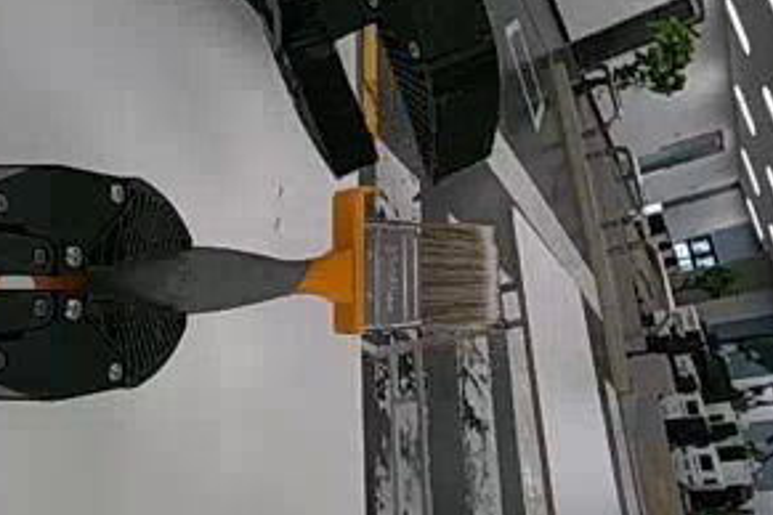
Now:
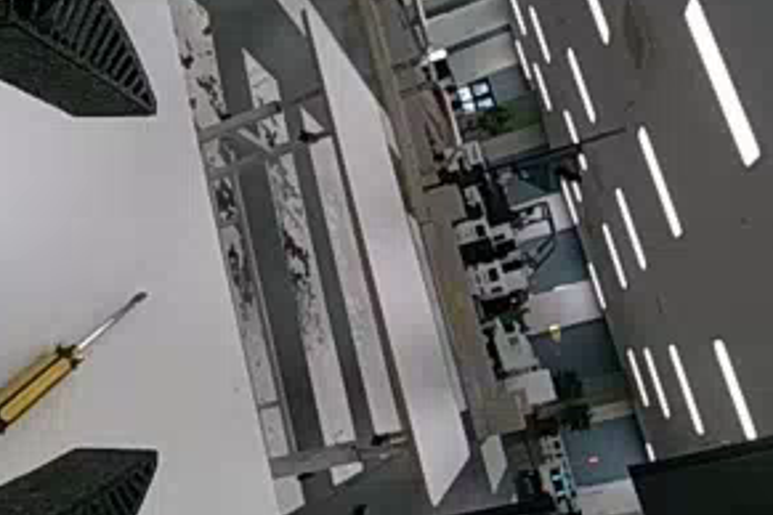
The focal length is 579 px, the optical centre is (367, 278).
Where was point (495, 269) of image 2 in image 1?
[709, 456]
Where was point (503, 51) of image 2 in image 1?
[731, 209]
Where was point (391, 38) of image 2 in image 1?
[603, 197]
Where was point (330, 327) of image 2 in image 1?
[501, 512]
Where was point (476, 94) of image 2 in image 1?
[695, 251]
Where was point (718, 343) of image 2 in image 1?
out of view
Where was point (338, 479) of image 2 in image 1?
out of view
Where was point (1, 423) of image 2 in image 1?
out of view
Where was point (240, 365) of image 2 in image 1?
out of view
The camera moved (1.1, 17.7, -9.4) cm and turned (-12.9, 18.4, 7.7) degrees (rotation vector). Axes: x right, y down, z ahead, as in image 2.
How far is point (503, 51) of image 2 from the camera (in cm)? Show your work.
In image 1: (731, 209)
Lens distortion: small
With the camera's turn undone = (731, 209) rotated by (12.9, -18.4, -7.7) degrees = (502, 55)
Disparity in y = 55 - 51 = 4 px, too small to triangulate
Estimated depth ≈ 1316.8 cm
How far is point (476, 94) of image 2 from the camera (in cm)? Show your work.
In image 1: (695, 251)
Lens distortion: small
With the camera's turn undone = (695, 251) rotated by (12.9, -18.4, -7.7) degrees = (475, 98)
Disparity in y = 98 - 94 = 4 px, too small to triangulate
Estimated depth ≈ 1347.3 cm
